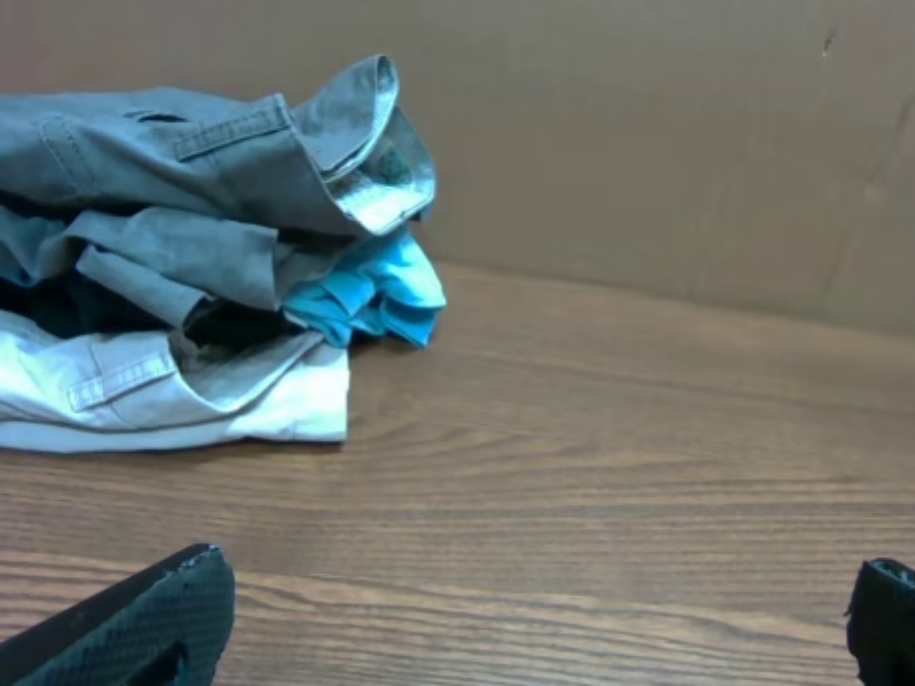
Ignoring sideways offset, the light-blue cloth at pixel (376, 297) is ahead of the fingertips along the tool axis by 34.1 cm.
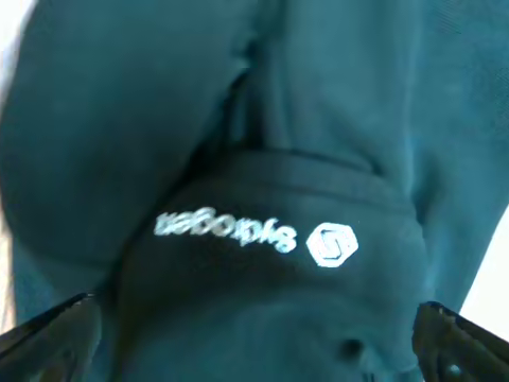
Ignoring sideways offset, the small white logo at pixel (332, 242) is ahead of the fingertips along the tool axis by 3.6 cm.
